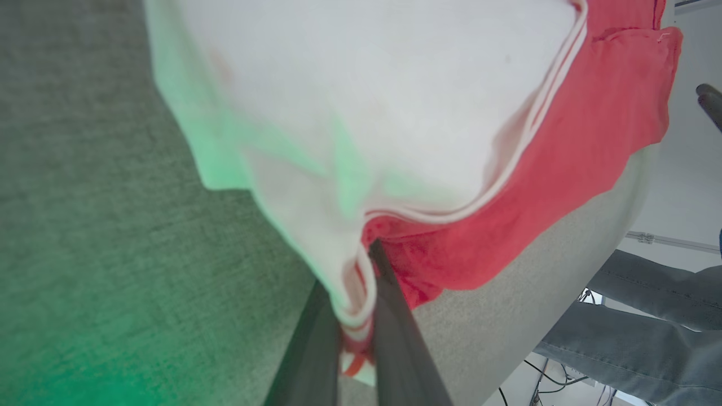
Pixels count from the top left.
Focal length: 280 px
Q1. Find the depth of point 586,364. Answer in cm. A rough figure will do. Return JSON.
A1. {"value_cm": 58}

Q2. Find the depth of point 219,325. Answer in cm. A rough figure will do. Return JSON.
A2. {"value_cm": 7}

Q3. Find the depth of point 169,344. Answer in cm. A rough figure will do. Return JSON.
A3. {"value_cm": 6}

Q4. Find the depth of point 659,369. Answer in cm. A rough figure will do. Return JSON.
A4. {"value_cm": 50}

Q5. Find the depth of point 617,324. Answer in cm. A rough figure will do. Return JSON.
A5. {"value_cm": 58}

Q6. Find the depth of point 243,313. Answer in cm. A rough figure will do. Return JSON.
A6. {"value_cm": 7}

Q7. Estimate the distance that separates point 586,364 and point 85,195. Answer in cm. A rough figure will do. Return JSON.
A7. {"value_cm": 82}

